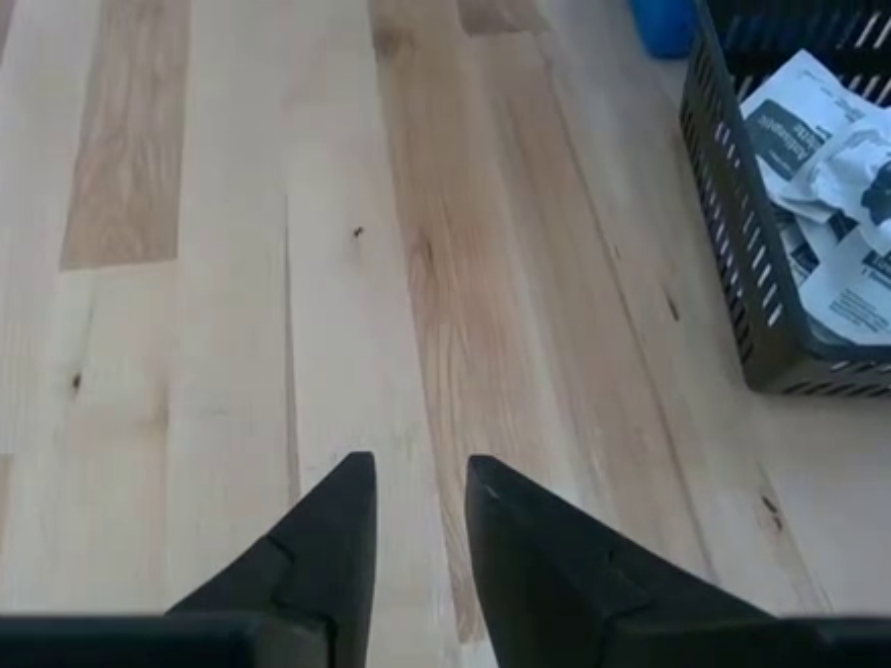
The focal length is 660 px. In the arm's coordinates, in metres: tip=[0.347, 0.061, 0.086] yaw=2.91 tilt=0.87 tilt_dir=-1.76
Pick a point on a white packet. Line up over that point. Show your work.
White packet: pixel (887, 300)
Spot straight below the gripper: (413, 592)
Offset right in the image: about 0.158 m
Offset up in the image: about 0.089 m
Image right, in the arm's axes = (cos(yaw), sin(yaw)) = (cos(2.91), sin(2.91)) = (-0.973, 0.230)
Image up, in the arm's axes = (-sin(yaw), cos(yaw)) = (-0.230, -0.973)
Move = offset right * image right + offset up * image up = 0.158 * (-0.973, 0.230) + 0.089 * (-0.230, -0.973) = (-0.174, -0.050) m
Goal = tip + move = (0.347, 0.061) + (-0.174, -0.050) = (0.173, 0.011) m
Length of the move = sqrt((-0.174)^2 + (-0.050)^2) = 0.181 m
Lined up before moving (within 0.02 m)? 0.181 >= 0.02, so no
